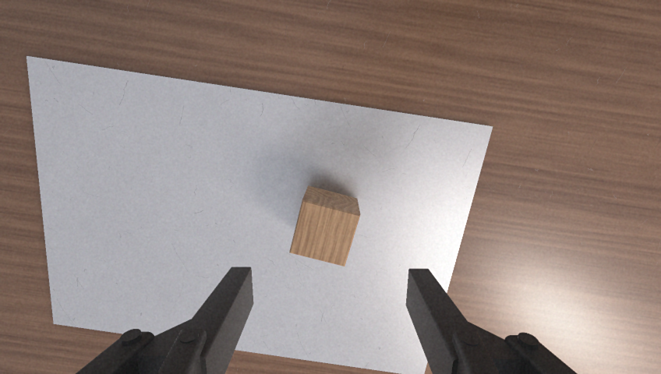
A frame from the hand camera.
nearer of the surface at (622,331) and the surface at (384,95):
The surface at (384,95).
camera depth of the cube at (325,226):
19 centimeters.
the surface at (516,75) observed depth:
20 centimeters.
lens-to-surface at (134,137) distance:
21 centimeters.
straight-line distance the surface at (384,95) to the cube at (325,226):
10 centimeters.
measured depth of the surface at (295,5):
19 centimeters.
